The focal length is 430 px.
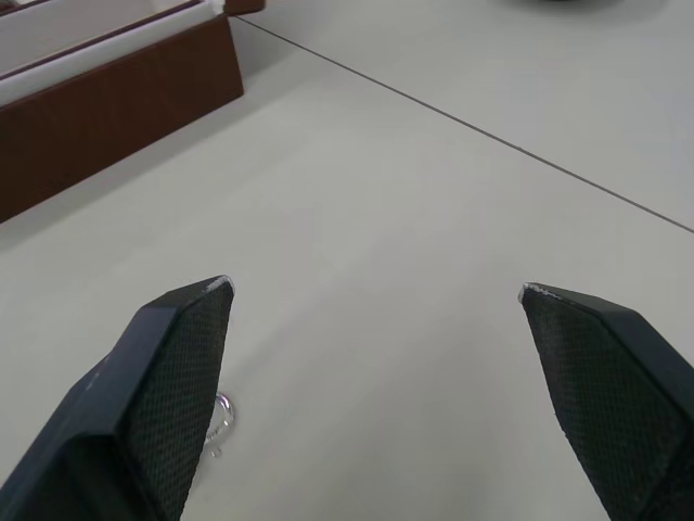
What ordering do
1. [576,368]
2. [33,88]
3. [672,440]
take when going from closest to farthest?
[672,440], [576,368], [33,88]

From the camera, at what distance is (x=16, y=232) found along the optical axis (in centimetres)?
20.4

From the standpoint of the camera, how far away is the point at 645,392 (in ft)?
0.203

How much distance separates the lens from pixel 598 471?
7.3 centimetres

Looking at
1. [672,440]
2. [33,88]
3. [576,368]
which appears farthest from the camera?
[33,88]

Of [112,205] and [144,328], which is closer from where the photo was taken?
[144,328]

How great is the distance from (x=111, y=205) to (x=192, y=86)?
8.5 centimetres

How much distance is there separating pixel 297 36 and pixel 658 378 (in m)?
0.323

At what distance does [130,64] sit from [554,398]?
0.785 feet

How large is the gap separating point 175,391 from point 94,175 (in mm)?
207

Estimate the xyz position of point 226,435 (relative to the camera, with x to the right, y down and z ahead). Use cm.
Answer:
(-3.8, 5.5, 13.1)

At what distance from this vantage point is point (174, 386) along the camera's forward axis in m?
0.067

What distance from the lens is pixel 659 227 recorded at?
0.631 feet

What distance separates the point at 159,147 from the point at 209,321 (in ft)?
0.643

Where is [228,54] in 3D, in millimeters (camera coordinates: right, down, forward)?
(-71, -121, 250)

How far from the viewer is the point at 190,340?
74 millimetres

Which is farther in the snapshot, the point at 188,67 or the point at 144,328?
the point at 188,67

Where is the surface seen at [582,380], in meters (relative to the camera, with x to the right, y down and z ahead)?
(0.043, 0.022, 0.077)

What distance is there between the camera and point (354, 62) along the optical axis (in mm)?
294

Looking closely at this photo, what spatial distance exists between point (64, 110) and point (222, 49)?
3.63 inches

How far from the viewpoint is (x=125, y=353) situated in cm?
6.3

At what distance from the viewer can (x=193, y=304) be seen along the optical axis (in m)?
0.078
